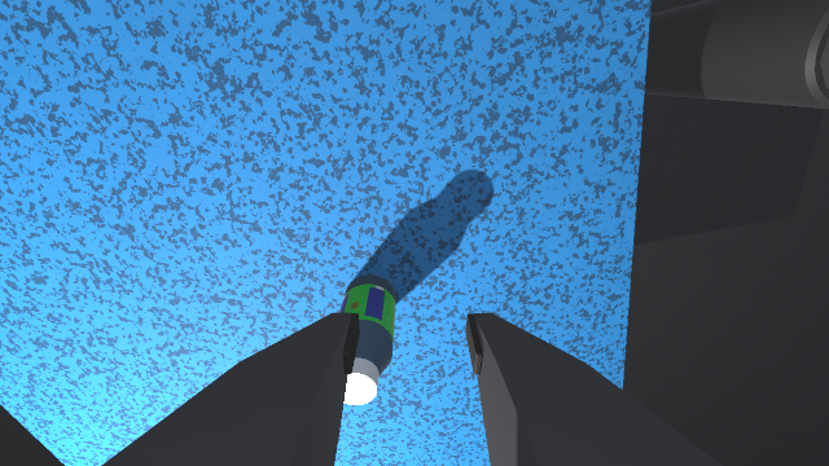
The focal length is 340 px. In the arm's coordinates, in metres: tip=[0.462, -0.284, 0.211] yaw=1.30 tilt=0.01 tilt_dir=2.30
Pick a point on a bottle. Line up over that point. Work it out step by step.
Bottle: at (373, 337)
Spot straight below the gripper: (411, 179)
Gap right in the image ≈ -0.026 m
Gap up in the image ≈ -0.093 m
Image right, in the arm's axes = (cos(yaw), sin(yaw)) = (cos(1.30), sin(1.30)) = (0.267, 0.964)
Image up, in the arm's axes = (-sin(yaw), cos(yaw)) = (-0.964, 0.267)
Move = gap right × image right + gap up × image up = -0.026 × (0.267, 0.964) + (-0.093) × (-0.964, 0.267) = (0.083, -0.050) m
Target = tip + move = (0.462, -0.284) + (0.083, -0.050) = (0.545, -0.334) m
Length of the move = √(0.083² + (-0.050)²) = 0.097 m
Lined up before moving (within 0.02 m)? 0.097 ≥ 0.02, so no
